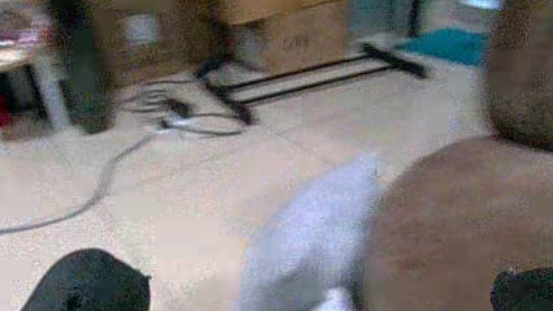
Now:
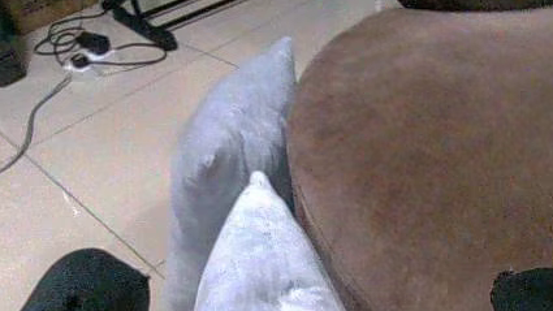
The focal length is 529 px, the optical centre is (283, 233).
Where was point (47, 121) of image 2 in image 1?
[122, 175]
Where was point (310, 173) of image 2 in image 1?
[389, 304]
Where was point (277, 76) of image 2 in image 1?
[361, 189]
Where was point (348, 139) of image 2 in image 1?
[431, 276]
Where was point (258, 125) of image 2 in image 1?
[337, 237]
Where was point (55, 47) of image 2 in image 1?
[141, 106]
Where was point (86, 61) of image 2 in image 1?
[167, 124]
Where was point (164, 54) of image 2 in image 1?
[242, 128]
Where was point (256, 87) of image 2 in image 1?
[341, 198]
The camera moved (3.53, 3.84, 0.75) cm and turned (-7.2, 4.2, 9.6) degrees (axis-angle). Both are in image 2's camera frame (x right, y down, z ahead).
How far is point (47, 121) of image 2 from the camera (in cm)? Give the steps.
In image 1: (122, 175)
Lens distortion: small
Corrected for the turn = (122, 175) rotated by (7.2, -4.2, -9.6) degrees = (62, 137)
Disparity in y = 137 − 121 = 16 px
Pixels from centre = 137 − 233 = -96 px
Depth = (focal length × move down − pixels from centre × move ahead) / disparity = (529 × 3.84 − (-96) × 0.75) / 16 = (2031.36 − (-72)) / 16 = 2103.36 / 16 = 131.5 cm
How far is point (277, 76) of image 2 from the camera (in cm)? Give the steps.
In image 1: (361, 189)
Lens distortion: small
Corrected for the turn = (361, 189) rotated by (7.2, -4.2, -9.6) degrees = (309, 112)
Disparity in y = 112 − 76 = 36 px
Pixels from centre = 112 − 233 = -121 px
Depth = (focal length × move down − pixels from centre × move ahead) / disparity = (529 × 3.84 − (-121) × 0.75) / 36 = (2031.36 − (-90.75)) / 36 = 2122.11 / 36 = 58.9 cm
